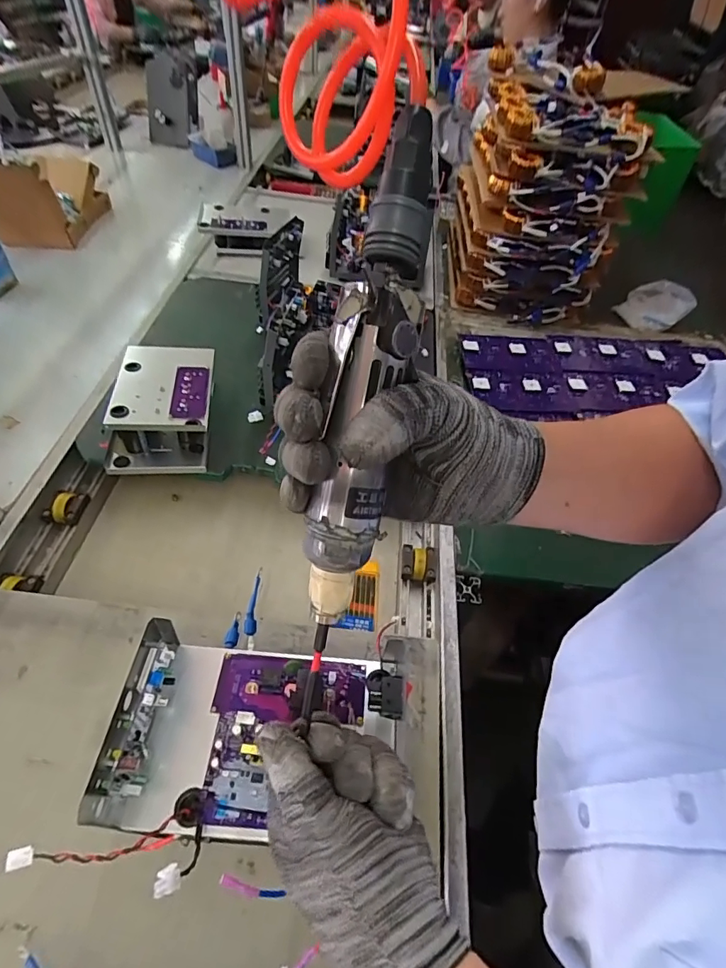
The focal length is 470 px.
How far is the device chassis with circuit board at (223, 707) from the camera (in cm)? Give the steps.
Edge pixels: (130, 666), (377, 718)
Physical size ≈ 21.4 cm
Apparent size = √((377 − 130)² + (718 − 666)²) = 252 px
Distance = focal length × physical size / apparent size = 470 × 21.4 / 252 = 39.9 cm
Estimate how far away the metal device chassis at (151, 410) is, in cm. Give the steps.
Edge pixels: (158, 346), (158, 474)
Physical size ≈ 21.2 cm
Apparent size = 474 − 346 = 128 px
Distance = focal length × physical size / apparent size = 470 × 21.2 / 128 = 77.8 cm
